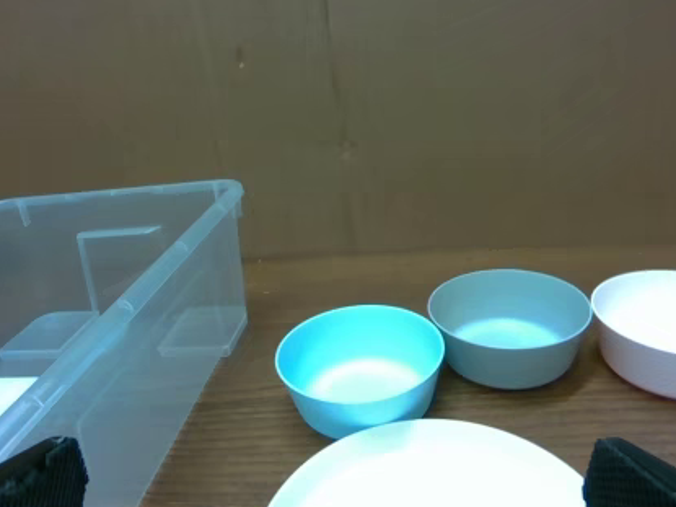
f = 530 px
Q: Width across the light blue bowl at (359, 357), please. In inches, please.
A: about 4.7 inches
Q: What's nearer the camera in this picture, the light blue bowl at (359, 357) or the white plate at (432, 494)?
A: the white plate
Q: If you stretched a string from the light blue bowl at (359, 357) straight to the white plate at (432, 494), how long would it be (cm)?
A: about 14.6 centimetres
